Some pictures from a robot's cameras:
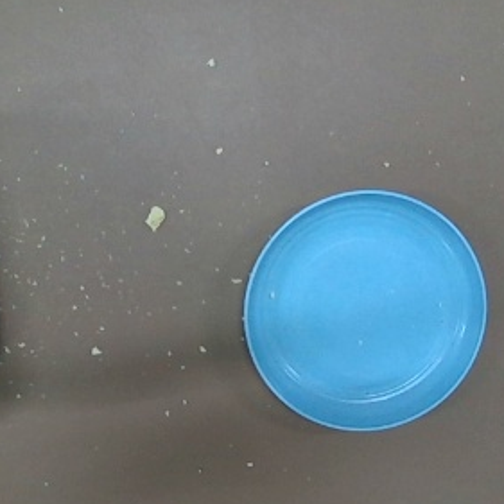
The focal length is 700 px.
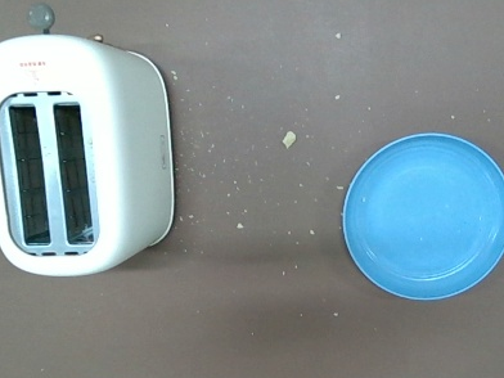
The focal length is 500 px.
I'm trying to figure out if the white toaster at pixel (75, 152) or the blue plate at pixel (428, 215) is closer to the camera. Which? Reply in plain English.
Of the white toaster at pixel (75, 152) and the blue plate at pixel (428, 215), the shallower in depth is the white toaster.
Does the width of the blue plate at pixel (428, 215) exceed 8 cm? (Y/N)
Y.
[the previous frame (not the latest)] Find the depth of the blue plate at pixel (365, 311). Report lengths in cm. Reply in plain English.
The blue plate at pixel (365, 311) lies at roughly 58.0 cm from the camera.
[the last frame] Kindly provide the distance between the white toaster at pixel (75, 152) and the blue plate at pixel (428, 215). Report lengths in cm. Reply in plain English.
A straight line from the white toaster at pixel (75, 152) to the blue plate at pixel (428, 215) would be 39.4 cm long.
